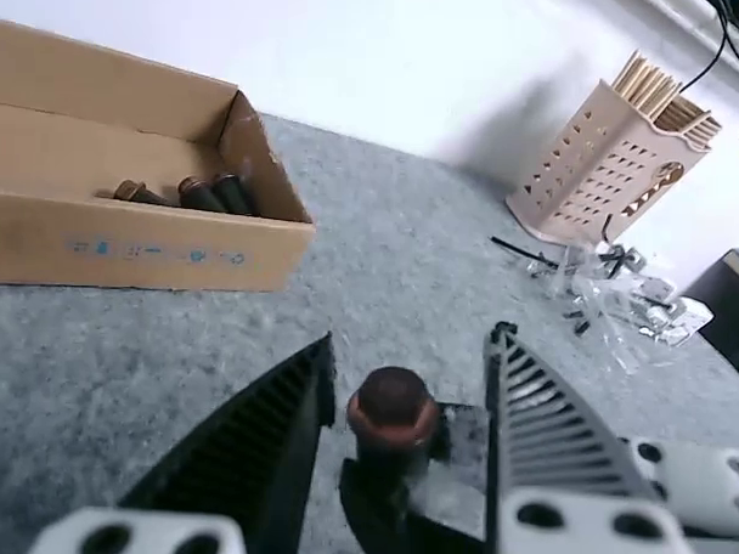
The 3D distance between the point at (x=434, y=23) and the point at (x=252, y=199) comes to 26 cm.
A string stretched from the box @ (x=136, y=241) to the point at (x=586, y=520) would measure 23 cm.
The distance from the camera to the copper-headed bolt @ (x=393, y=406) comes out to 12 cm.
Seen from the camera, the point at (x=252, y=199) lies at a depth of 35 cm.
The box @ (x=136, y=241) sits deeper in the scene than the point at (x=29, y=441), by 5 cm.
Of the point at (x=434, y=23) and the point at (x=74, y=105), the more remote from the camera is the point at (x=434, y=23).
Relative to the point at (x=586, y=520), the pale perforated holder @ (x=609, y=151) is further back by 45 cm.
